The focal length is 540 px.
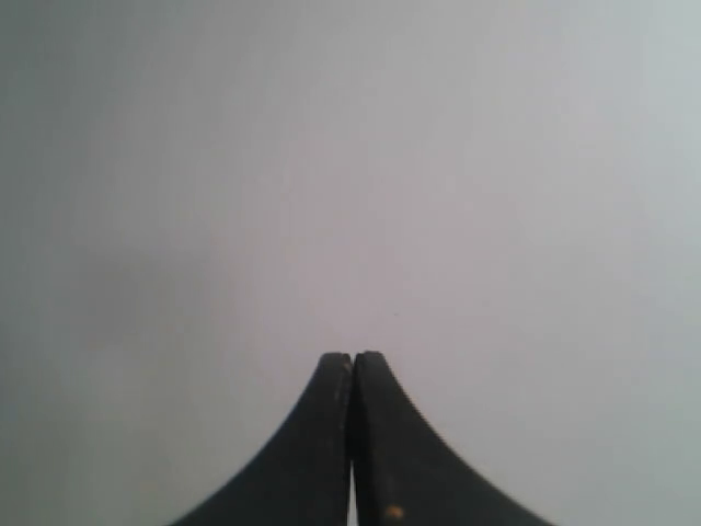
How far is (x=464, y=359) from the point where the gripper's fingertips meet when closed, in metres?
0.464

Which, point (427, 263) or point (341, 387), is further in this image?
point (427, 263)

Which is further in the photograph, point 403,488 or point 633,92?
point 633,92

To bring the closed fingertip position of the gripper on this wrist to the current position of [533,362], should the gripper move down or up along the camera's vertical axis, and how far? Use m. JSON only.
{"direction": "down", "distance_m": 0.087}

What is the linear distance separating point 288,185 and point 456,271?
0.197m

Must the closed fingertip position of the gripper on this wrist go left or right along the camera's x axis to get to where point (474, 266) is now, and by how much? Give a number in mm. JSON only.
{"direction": "right", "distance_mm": 127}

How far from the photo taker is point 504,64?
53.6cm

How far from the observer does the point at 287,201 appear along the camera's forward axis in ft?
1.883

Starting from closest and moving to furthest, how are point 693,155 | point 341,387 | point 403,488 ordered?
1. point 403,488
2. point 341,387
3. point 693,155

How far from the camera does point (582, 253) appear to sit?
0.540 m

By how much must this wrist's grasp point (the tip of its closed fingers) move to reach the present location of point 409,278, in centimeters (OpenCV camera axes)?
(6.1, 0.3, 44.2)

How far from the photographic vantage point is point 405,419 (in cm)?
8.8

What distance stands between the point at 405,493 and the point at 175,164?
1.861ft

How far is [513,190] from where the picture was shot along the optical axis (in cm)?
54.4

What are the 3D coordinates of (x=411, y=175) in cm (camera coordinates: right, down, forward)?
(6.4, -7.0, 55.5)

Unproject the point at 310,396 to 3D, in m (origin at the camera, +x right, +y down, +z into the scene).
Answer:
(-0.007, 0.027, 0.094)

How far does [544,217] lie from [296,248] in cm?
25.6

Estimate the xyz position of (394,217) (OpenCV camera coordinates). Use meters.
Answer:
(0.048, -0.027, 0.560)

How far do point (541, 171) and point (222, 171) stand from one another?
330 mm

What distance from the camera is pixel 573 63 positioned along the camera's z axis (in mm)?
528

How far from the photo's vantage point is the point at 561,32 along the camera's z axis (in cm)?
52.8

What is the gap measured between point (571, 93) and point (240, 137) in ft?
1.107

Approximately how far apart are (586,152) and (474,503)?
530 millimetres

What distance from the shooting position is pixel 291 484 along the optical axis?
2.72 inches

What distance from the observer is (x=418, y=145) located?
552 mm

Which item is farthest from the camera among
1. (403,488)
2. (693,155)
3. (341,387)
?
(693,155)

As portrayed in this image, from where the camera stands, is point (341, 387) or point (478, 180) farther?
point (478, 180)
